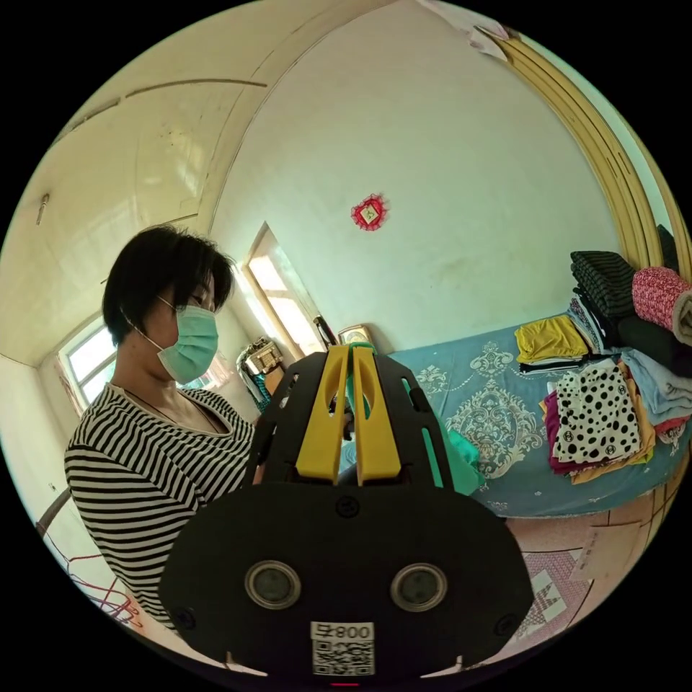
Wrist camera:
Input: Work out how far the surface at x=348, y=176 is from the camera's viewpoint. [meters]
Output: Roughly 1.415 m.
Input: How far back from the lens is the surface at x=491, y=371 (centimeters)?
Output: Roughly 113.1 cm.
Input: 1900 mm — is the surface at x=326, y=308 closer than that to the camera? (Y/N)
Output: N.
